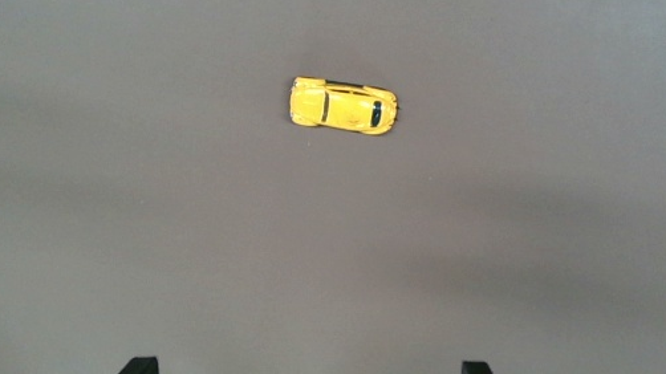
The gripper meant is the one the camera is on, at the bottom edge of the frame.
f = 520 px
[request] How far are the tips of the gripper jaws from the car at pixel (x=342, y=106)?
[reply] 0.355m
